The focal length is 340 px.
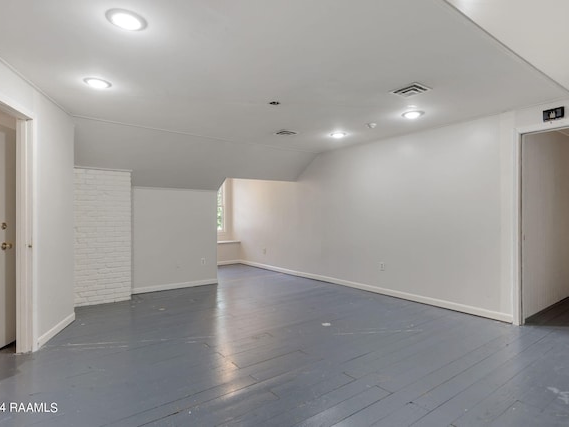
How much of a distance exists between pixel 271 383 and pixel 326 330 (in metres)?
1.21

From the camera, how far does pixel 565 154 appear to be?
4.59 m

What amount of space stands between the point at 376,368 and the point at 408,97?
242cm

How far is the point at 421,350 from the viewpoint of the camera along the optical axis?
297cm

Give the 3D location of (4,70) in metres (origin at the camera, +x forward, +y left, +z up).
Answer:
(2.55, 2.07, 1.06)

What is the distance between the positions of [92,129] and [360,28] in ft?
11.3

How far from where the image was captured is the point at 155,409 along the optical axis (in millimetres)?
2123

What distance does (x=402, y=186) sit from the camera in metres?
4.78

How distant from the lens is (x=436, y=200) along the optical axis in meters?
4.38

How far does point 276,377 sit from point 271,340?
738mm

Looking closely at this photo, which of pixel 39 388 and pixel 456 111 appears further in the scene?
pixel 456 111

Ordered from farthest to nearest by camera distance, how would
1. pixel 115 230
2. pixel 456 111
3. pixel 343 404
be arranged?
pixel 115 230 > pixel 456 111 > pixel 343 404

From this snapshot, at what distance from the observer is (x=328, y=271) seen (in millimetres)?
5970

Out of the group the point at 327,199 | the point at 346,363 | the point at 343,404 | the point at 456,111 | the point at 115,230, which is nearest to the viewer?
the point at 343,404

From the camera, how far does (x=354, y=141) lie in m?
5.19

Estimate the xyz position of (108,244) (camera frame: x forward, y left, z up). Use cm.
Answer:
(479, 246, -43)

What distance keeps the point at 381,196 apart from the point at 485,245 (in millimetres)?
1578

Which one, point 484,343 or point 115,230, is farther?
point 115,230

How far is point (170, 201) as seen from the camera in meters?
5.61

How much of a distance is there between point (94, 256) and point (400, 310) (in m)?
4.11

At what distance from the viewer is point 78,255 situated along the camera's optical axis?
14.9 feet

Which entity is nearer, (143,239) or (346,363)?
(346,363)

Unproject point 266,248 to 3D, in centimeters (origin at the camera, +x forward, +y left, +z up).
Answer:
(746, 39, -77)
